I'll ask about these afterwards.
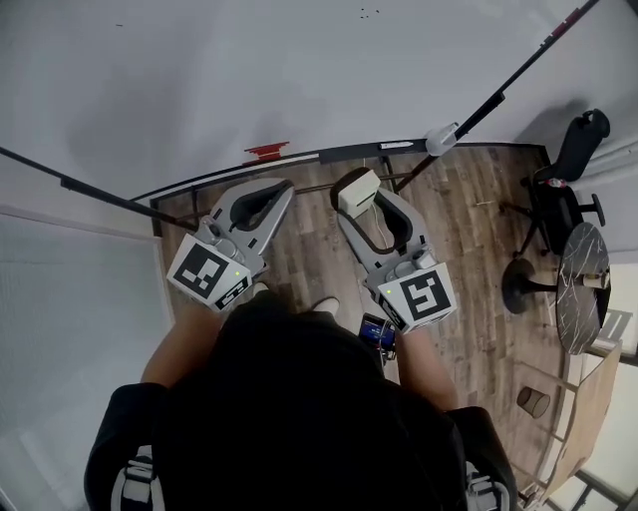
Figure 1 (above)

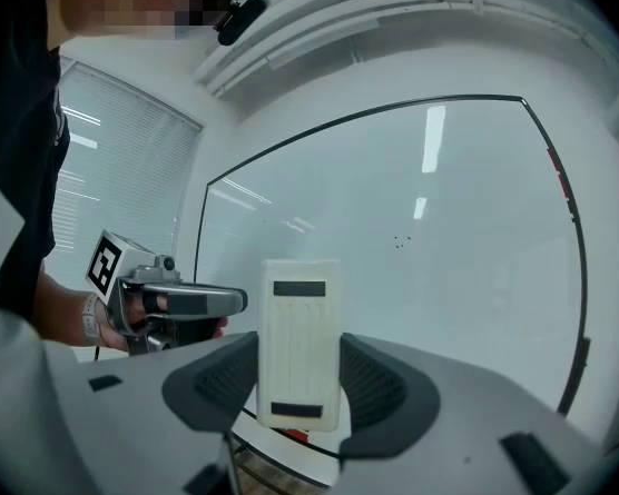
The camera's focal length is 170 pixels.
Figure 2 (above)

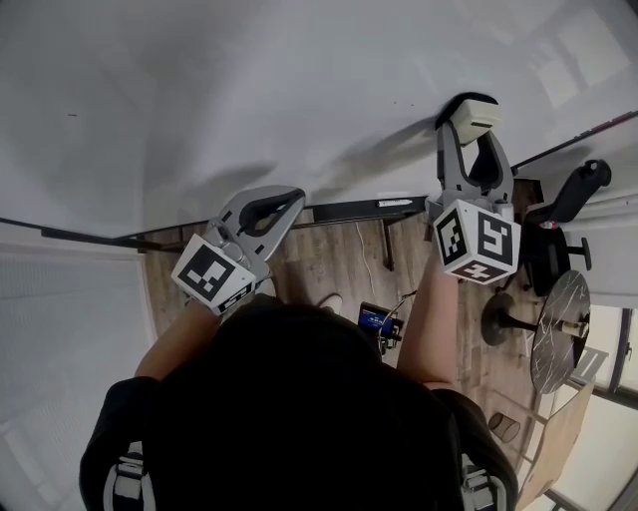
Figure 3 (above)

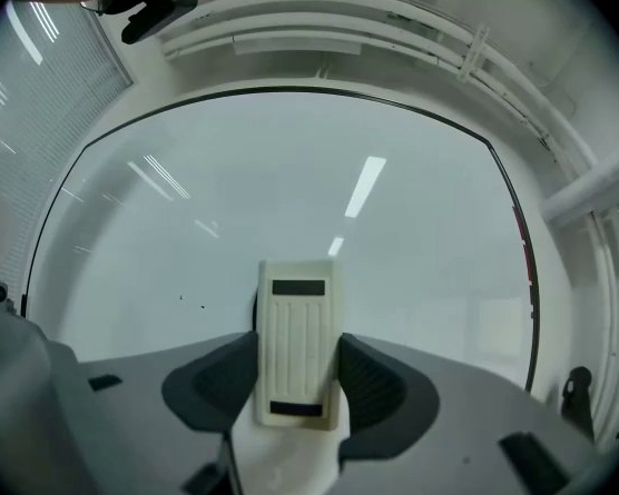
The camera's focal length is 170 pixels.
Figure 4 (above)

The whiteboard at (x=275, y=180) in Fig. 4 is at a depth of 16.7 cm.
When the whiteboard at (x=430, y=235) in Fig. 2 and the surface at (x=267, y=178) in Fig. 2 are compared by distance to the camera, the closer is the whiteboard at (x=430, y=235) in Fig. 2.
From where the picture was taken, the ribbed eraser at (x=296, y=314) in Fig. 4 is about 9.3 cm away.
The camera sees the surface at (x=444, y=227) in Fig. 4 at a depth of 15.7 cm.
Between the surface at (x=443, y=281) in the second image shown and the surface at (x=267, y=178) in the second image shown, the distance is 55.7 cm.
